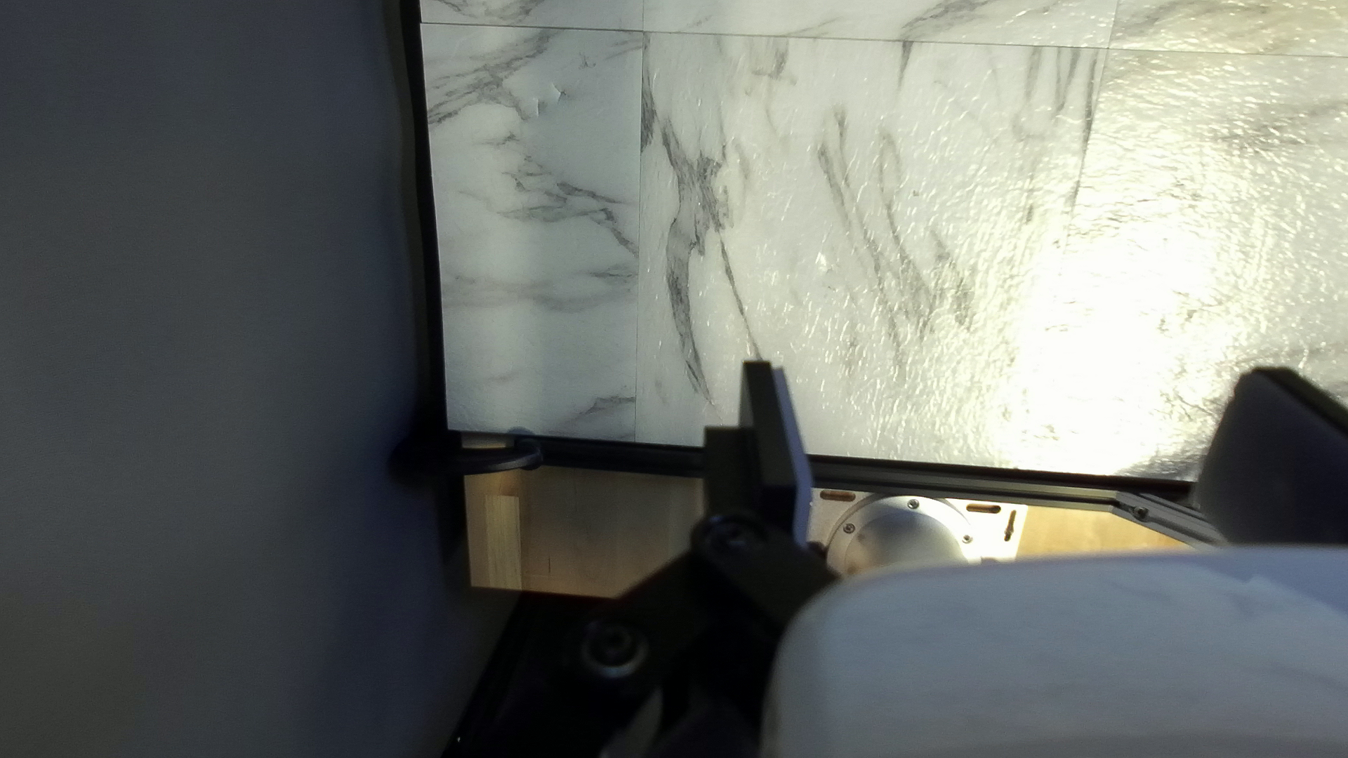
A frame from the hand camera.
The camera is 566mm above the table.
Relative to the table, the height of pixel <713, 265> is 0mm.
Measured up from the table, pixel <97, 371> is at 278mm.
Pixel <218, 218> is 191mm above the table.
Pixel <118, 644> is 303mm above the table.
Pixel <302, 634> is 178mm above the table.
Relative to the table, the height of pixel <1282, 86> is 0mm.
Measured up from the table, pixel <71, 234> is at 275mm.
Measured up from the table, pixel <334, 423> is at 115mm.
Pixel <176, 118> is 208mm above the table.
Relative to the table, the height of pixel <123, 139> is 239mm.
